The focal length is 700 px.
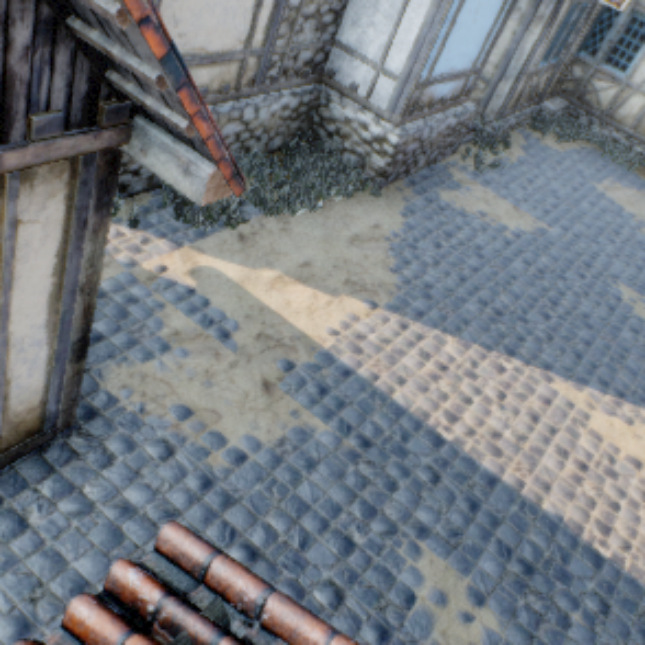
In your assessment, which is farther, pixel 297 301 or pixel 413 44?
pixel 413 44

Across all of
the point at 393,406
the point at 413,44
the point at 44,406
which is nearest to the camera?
the point at 44,406

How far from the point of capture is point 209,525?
5902 millimetres

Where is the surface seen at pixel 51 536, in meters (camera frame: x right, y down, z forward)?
(-2.14, 1.70, 5.30)

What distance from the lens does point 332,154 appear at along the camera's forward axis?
1212cm

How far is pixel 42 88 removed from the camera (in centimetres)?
352

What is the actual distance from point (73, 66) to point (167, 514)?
3.69 m

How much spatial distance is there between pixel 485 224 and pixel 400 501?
7.03m

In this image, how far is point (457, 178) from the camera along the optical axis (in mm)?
13850

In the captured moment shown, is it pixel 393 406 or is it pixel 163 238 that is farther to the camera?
pixel 163 238

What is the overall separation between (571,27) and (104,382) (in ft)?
47.5

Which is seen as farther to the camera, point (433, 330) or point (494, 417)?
point (433, 330)

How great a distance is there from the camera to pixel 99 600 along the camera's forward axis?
1.94 meters

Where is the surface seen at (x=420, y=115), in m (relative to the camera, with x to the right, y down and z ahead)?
(1.63, -3.49, 12.46)

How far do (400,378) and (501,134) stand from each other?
9.98m

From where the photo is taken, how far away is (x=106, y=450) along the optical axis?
6.12 meters

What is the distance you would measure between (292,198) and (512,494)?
553 centimetres

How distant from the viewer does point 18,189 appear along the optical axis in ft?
13.3

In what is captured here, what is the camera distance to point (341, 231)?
35.1 feet

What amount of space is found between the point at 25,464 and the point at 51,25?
3717mm

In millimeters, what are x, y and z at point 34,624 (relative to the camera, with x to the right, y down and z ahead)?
(-2065, 2161, 4743)

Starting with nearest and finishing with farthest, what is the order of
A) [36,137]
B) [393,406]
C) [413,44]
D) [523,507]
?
[36,137], [523,507], [393,406], [413,44]

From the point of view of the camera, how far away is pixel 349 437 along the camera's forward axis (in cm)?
735
